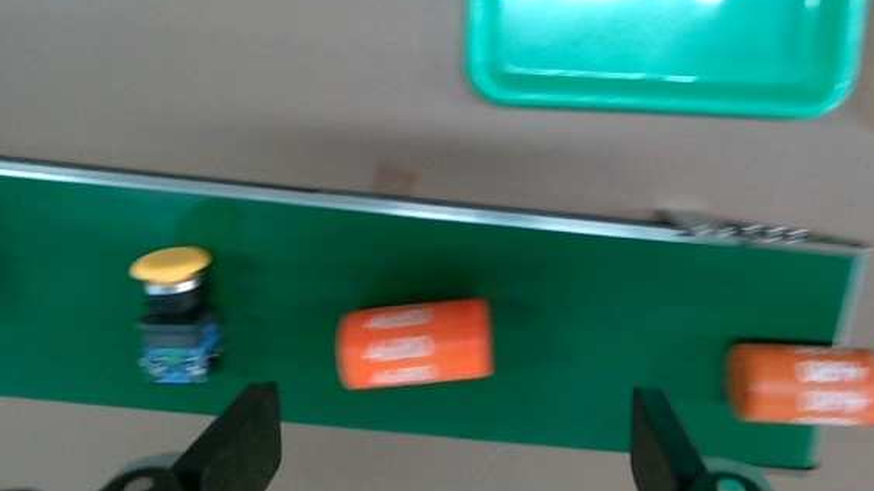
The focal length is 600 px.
Scanning the image column by column from left to right, which do you reach first, the yellow button at pixel (174,266) or the orange cylinder at pixel (419,344)?
Options: the yellow button | the orange cylinder
the yellow button
Would the yellow button at pixel (174,266) survive a crop that discards the left half of the image?
Options: no | yes
no
